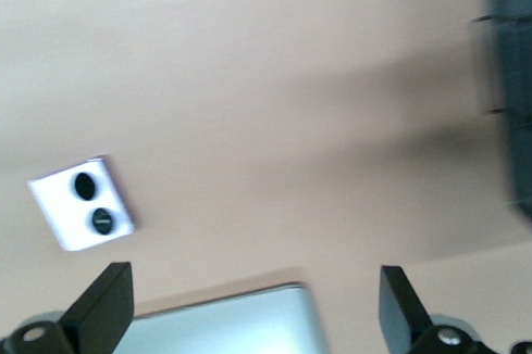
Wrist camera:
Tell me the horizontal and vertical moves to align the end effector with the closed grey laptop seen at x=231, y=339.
49 mm left, 213 mm down

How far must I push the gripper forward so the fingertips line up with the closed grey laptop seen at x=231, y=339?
276 mm

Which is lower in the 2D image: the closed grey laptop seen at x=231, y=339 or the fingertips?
the closed grey laptop seen at x=231, y=339

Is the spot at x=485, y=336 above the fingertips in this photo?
no

